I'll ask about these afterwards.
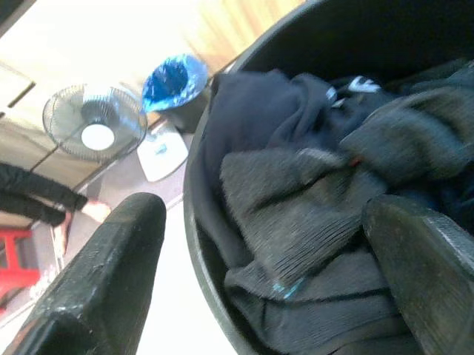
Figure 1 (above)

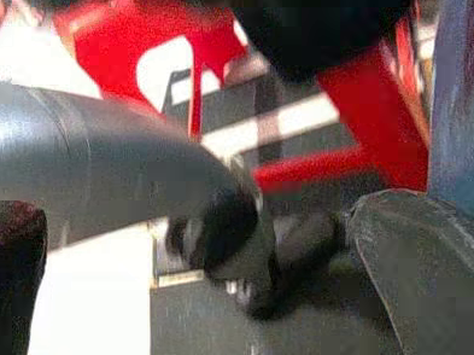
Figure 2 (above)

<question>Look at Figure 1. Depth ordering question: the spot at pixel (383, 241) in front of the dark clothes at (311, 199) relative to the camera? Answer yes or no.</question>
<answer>yes</answer>
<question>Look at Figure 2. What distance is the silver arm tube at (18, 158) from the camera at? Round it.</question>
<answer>21 centimetres</answer>
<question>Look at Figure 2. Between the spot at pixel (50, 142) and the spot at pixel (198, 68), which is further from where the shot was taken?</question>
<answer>the spot at pixel (198, 68)</answer>
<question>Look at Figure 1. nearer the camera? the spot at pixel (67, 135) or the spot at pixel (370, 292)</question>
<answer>the spot at pixel (370, 292)</answer>
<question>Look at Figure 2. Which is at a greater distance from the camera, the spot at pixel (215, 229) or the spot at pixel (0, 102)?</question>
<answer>the spot at pixel (215, 229)</answer>
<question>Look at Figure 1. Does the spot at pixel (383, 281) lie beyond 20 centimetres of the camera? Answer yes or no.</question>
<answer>no</answer>
